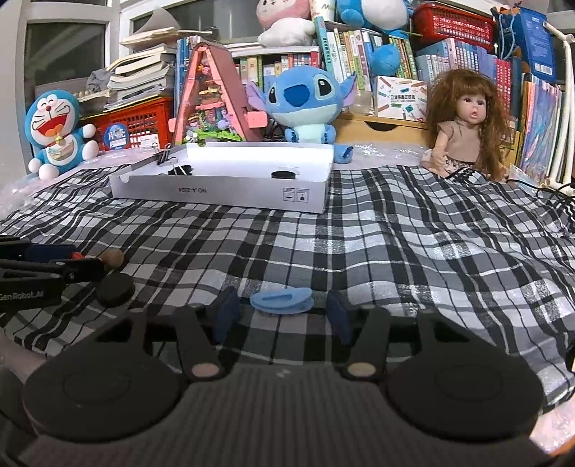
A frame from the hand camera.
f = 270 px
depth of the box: 11.4 inches
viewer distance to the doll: 15.9 inches
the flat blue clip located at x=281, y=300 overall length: 1.6 inches
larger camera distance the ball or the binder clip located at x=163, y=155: The binder clip
